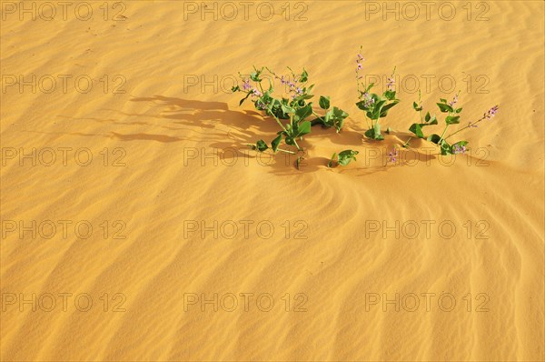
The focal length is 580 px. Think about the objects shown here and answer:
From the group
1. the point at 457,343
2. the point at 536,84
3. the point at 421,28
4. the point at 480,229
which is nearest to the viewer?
the point at 457,343

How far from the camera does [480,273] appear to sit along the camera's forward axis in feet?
10.4

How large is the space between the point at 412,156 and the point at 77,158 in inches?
89.4

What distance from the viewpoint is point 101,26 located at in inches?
223

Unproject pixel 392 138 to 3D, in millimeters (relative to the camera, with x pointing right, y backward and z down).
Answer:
(877, -4242, -308)

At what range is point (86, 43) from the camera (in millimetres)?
5359

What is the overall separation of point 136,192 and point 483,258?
6.79 feet

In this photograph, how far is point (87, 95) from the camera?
4.57 metres

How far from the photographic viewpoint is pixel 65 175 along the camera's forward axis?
3.69m

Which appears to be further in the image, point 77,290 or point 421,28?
point 421,28

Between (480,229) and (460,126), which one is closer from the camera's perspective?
(480,229)

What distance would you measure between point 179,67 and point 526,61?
129 inches

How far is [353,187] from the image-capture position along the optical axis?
146 inches

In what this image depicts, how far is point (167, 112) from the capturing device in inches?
172

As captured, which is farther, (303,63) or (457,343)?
(303,63)

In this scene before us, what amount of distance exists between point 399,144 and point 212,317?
2.01 m

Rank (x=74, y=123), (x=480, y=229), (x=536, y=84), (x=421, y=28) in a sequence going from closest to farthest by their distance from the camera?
1. (x=480, y=229)
2. (x=74, y=123)
3. (x=536, y=84)
4. (x=421, y=28)

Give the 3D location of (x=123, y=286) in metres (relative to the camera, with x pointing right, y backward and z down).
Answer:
(-0.76, -2.98, 0.54)

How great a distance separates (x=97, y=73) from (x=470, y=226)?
3.22m

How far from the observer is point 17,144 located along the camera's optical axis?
397 cm

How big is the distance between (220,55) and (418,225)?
9.02ft

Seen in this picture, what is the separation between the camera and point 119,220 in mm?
3354

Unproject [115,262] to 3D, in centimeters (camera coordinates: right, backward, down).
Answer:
(-84, -312, 43)
